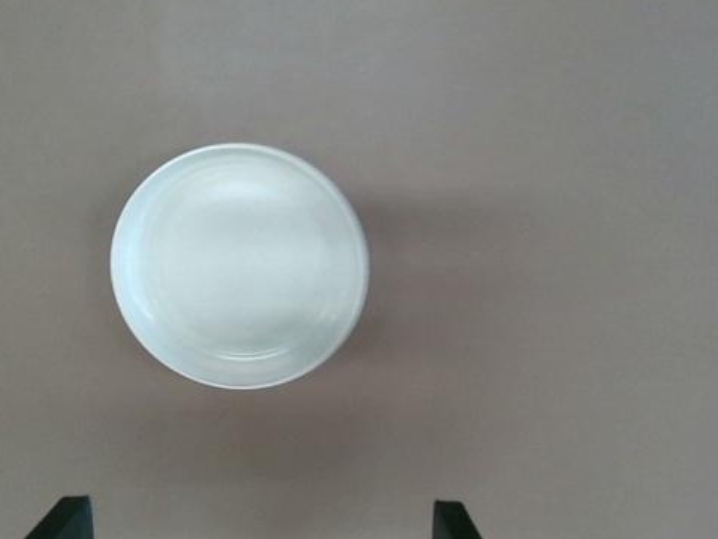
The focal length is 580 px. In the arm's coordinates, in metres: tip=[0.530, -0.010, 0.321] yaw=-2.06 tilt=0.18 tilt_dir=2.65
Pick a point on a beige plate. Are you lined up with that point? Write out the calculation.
Beige plate: at (241, 265)
Spot straight below the gripper: (288, 261)
Offset right in the image ~ -0.038 m
Offset up in the image ~ -0.003 m
Image right, in the arm's axes = (cos(yaw), sin(yaw)) = (cos(-2.06), sin(-2.06)) = (-0.470, -0.883)
Image up, in the arm's axes = (-sin(yaw), cos(yaw)) = (0.883, -0.470)
Move = offset right * image right + offset up * image up = -0.038 * (-0.470, -0.883) + (-0.003) * (0.883, -0.470) = (0.015, 0.035) m
New position = tip + move = (0.530, -0.010) + (0.015, 0.035) = (0.545, 0.025) m
Length of the move = sqrt(0.015**2 + 0.035**2) = 0.038 m
Lined up (within 0.02 m)? 0.038 >= 0.02, so no
